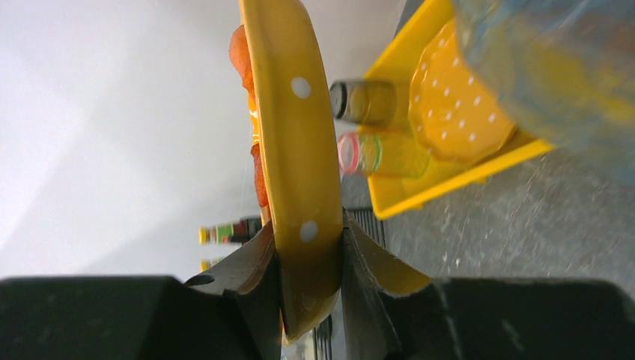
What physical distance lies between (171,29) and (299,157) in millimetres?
497

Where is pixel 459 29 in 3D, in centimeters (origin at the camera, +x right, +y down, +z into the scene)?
(6.5, -6.8, 14.6)

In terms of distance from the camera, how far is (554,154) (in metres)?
0.336

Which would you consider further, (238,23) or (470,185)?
(238,23)

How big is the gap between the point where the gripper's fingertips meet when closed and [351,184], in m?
0.597

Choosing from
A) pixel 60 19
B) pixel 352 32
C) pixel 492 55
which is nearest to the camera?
pixel 492 55

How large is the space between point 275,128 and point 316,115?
1.4cm

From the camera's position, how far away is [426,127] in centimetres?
49.8

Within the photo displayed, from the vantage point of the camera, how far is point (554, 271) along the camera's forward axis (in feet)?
1.110

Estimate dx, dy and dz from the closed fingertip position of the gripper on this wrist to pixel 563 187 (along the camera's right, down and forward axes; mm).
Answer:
(255, -10, 179)

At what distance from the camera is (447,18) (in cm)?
43.6

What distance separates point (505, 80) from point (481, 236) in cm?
34.7

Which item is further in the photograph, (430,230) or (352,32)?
(352,32)

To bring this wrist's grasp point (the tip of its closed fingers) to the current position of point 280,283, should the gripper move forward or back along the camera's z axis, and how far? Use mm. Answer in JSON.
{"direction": "back", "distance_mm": 45}

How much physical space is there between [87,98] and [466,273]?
2.096ft

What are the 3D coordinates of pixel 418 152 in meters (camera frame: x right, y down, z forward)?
(0.161, -0.043, 0.505)

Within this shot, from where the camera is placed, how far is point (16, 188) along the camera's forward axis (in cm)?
58.3

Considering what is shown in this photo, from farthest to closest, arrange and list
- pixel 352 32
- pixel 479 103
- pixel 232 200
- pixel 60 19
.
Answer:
pixel 232 200 → pixel 352 32 → pixel 60 19 → pixel 479 103

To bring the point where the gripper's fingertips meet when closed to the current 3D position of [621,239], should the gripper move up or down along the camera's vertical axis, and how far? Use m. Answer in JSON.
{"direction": "down", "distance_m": 0.035}

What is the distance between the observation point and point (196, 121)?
59.6 centimetres

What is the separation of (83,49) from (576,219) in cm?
66.5

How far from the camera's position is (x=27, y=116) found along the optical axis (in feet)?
1.675

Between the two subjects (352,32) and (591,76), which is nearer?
(591,76)

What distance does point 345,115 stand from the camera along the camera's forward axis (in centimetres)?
51.0

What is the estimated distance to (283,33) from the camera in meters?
0.100

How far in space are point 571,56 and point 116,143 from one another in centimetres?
65.2

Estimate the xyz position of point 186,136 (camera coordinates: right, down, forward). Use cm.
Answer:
(-24.5, -8.2, 61.0)
